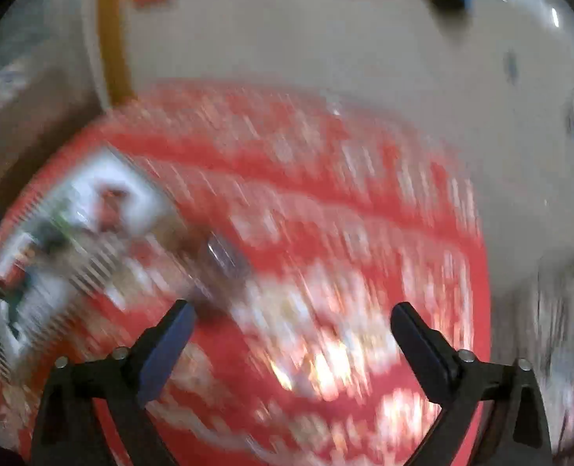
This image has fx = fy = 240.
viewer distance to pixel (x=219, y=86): 49cm
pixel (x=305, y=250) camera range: 25cm
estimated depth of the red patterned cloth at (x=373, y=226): 27cm
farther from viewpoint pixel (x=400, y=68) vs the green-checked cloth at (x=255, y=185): Not in view
